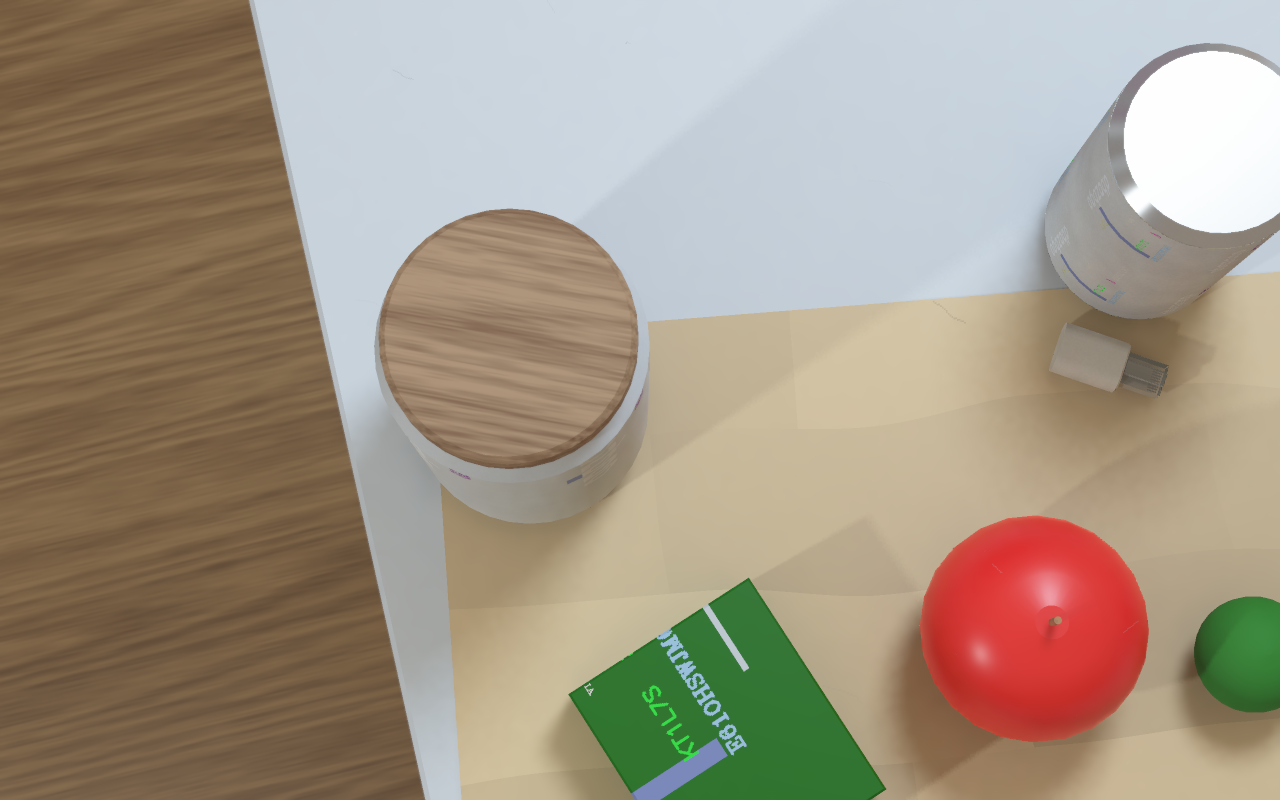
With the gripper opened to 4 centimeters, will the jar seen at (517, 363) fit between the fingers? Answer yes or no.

no

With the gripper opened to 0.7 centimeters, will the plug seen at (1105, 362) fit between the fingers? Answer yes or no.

no

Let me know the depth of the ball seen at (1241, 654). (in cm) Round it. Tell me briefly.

76 centimeters, roughly.

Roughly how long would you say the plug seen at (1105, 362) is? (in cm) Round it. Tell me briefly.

close to 4 centimeters

